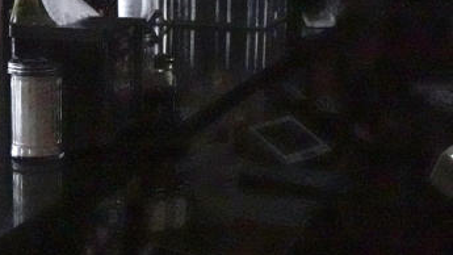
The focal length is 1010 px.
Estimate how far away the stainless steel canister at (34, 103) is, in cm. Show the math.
Endpoints: (34, 60), (37, 160)
Real span ≈ 12.9 cm
Span in the image = √((37 − 34)² + (160 − 60)²) = 100 px
Distance = focal length × real span ÷ span in the image = 1010 × 12.9 ÷ 100 = 130.3 cm
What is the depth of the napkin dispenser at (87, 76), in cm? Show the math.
Endpoints: (11, 53), (145, 53)
Real span ≈ 18.3 cm
Span in the image = 145 − 11 = 134 px
Distance = focal length × real span ÷ span in the image = 1010 × 18.3 ÷ 134 = 137.9 cm
